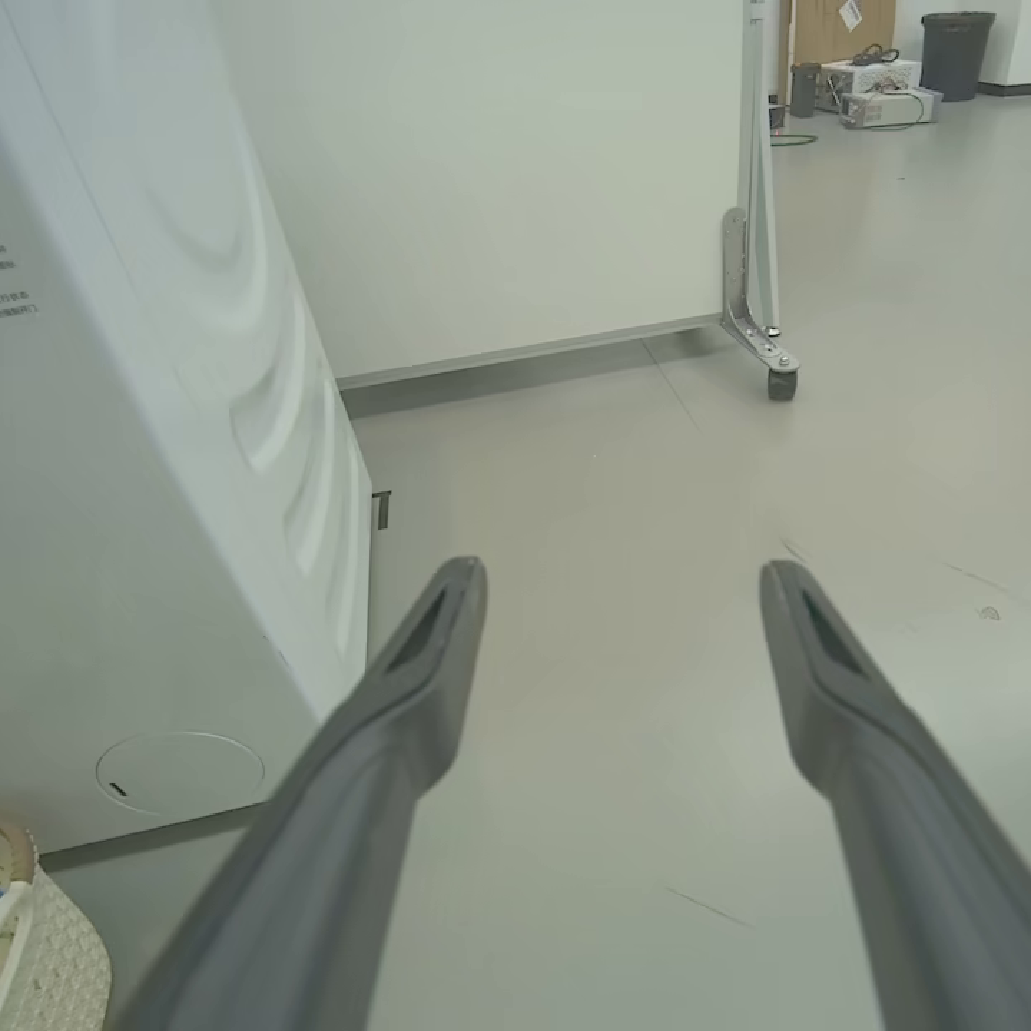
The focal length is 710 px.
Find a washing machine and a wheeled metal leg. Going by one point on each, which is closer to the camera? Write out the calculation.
Washing machine: pixel (26, 484), depth ≈ 33.8 cm
Wheeled metal leg: pixel (739, 324), depth ≈ 106.8 cm
Comparison: 33.8 < 106.8
Closer: washing machine
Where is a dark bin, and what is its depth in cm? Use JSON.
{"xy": [955, 69], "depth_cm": 261.2}
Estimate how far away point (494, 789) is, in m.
0.559
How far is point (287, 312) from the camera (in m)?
0.623
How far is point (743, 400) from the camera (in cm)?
100.8
